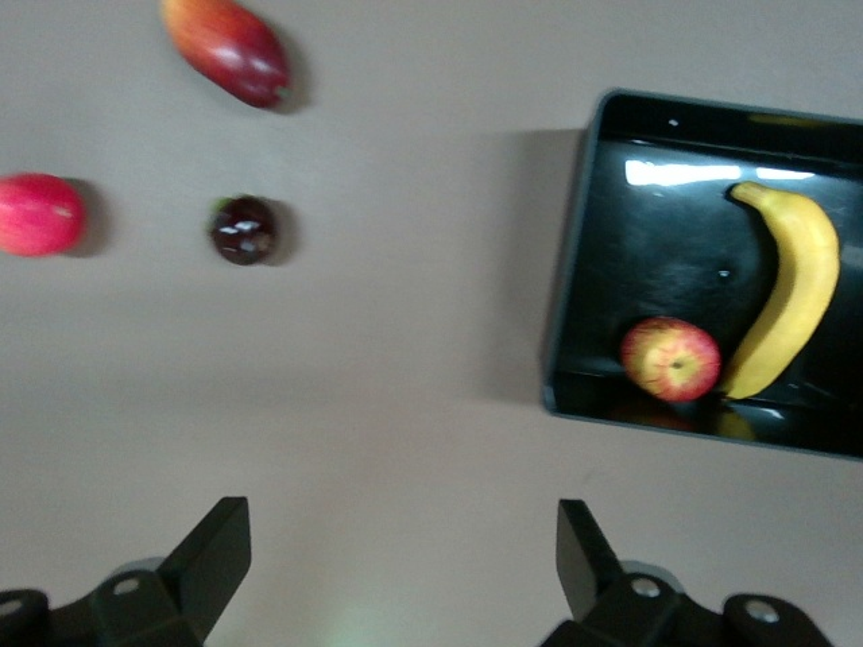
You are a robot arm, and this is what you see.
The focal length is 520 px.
If the dark purple fruit near <244, 232> is struck on the side facing away from the apple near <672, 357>, which way does it get knocked from the camera's view, left or right?
=> Right
Rotate the picture so its left edge becomes the top. Is the dark purple fruit near <244, 232> now above or below the apple?
=> Above
Cropping away the lower part of the picture bit by bit, which of the dark purple fruit near <244, 232> or the apple is the last to remain?
=> The dark purple fruit
